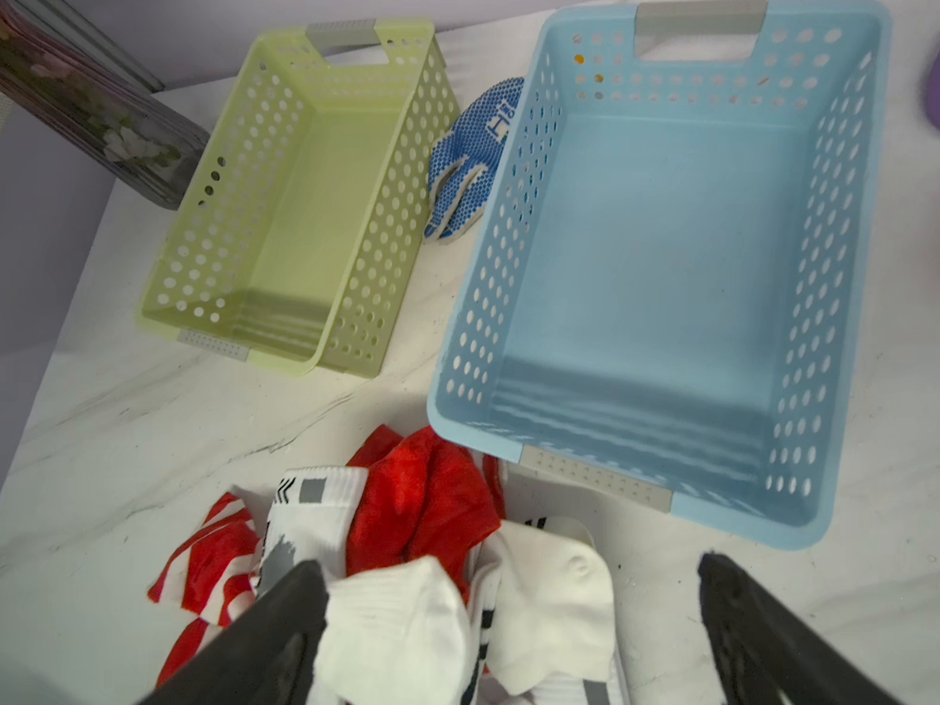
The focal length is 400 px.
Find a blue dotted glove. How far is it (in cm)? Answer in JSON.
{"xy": [465, 153], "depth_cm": 38.1}
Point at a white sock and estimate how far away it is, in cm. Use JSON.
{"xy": [553, 625], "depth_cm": 23.0}
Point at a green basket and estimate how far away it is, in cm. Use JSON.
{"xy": [282, 270], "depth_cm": 42.1}
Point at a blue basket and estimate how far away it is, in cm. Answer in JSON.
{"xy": [653, 330], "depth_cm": 30.0}
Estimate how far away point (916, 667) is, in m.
0.22
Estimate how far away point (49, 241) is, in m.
0.52
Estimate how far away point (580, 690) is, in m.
0.24
